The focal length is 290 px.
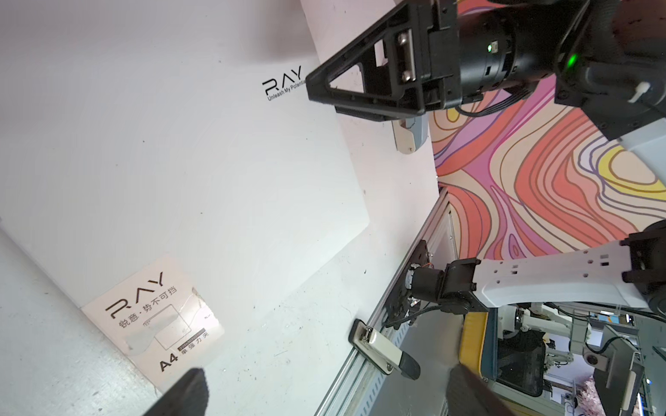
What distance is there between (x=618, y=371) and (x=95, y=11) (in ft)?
3.63

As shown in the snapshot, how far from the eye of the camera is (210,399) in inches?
10.12

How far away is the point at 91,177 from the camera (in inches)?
7.37

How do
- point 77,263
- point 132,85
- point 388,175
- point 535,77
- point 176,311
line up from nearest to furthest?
point 77,263, point 132,85, point 176,311, point 535,77, point 388,175

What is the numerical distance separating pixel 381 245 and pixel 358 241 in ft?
0.25

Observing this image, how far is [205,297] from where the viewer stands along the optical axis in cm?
25.2

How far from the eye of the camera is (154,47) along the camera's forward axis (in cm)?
21.9

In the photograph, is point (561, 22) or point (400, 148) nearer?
point (561, 22)

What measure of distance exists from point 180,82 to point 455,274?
48.5 cm

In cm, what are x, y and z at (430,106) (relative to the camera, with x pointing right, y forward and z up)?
(7.3, 22.5, 7.2)

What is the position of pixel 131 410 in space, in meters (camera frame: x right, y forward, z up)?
(-0.153, 0.206, -0.144)

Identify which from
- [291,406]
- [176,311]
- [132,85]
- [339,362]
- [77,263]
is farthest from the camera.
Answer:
[339,362]

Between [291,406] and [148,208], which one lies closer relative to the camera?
[148,208]

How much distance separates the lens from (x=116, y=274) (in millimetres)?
198

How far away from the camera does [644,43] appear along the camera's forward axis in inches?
8.33

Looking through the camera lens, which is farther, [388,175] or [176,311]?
[388,175]

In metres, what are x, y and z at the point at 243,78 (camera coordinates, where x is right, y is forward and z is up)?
(-0.088, 0.283, 0.117)

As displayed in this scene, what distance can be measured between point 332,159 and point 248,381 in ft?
0.88

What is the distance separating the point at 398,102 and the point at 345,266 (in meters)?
0.26

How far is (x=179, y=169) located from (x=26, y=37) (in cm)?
10.6

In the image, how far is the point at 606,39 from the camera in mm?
216

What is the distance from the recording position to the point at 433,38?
0.21 m

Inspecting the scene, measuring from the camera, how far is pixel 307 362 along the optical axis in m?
0.36
